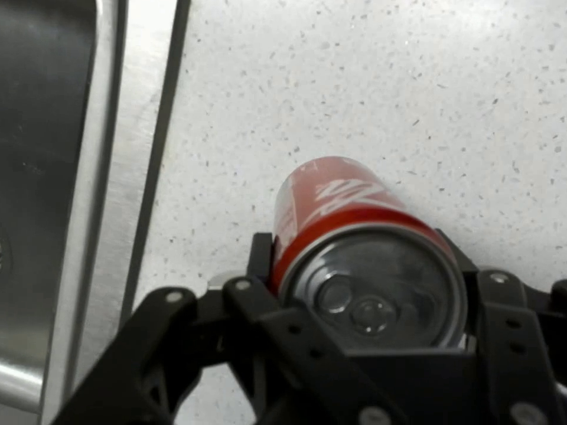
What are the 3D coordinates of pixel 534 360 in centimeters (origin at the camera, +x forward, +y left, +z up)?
(8.7, -4.9, -2.9)

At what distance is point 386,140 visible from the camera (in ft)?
0.788

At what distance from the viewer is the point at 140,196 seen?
24.9cm

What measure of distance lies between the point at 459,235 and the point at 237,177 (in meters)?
0.131

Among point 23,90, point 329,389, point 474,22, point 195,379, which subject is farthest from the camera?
point 23,90

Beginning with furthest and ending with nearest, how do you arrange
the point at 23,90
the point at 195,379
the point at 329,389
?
the point at 23,90
the point at 195,379
the point at 329,389

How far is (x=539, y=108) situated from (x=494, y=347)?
7.25 inches

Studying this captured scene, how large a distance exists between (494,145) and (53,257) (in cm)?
38.7

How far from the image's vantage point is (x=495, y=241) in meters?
0.251

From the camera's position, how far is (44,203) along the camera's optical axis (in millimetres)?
401

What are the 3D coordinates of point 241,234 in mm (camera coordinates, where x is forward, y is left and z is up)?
(259, 25, -13)

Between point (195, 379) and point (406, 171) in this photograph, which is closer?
point (195, 379)

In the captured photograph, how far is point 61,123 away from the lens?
0.380 meters

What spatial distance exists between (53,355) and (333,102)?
236 millimetres

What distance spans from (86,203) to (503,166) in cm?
23.5

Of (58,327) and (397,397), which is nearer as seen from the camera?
(397,397)

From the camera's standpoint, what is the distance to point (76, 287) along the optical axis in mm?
261

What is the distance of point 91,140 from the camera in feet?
0.785

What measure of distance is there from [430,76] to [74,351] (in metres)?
0.268

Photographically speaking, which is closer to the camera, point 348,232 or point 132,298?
point 348,232

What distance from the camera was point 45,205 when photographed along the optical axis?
0.401 m

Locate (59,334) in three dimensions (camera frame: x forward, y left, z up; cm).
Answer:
(27.0, 14.3, -7.8)

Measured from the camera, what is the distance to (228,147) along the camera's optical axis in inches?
9.68
